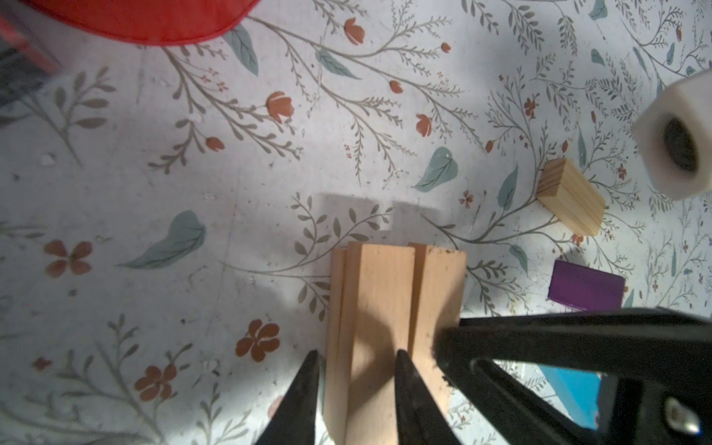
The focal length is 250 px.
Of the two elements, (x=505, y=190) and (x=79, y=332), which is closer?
(x=79, y=332)

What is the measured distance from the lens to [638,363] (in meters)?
0.069

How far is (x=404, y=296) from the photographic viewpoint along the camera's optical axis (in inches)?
3.95

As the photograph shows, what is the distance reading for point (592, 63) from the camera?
210mm

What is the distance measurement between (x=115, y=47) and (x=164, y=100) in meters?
0.020

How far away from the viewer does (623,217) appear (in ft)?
0.767

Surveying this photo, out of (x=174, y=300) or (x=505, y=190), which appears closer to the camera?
(x=174, y=300)

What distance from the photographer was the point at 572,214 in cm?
17.8

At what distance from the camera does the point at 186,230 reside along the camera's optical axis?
95 millimetres

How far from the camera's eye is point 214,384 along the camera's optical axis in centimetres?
9.9

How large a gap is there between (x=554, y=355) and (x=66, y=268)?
0.532 feet

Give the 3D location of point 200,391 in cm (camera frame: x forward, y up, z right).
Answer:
(9.7, -6.1, -6.1)

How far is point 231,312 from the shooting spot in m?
0.101

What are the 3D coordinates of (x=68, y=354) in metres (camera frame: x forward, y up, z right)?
(0.082, -0.040, -0.095)

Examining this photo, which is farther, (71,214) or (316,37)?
(316,37)

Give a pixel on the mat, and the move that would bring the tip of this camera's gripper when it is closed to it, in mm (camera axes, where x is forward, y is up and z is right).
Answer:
[154,193], offset (-3, 61, -73)

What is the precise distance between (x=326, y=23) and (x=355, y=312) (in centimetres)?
12.1

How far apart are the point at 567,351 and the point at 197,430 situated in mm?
135
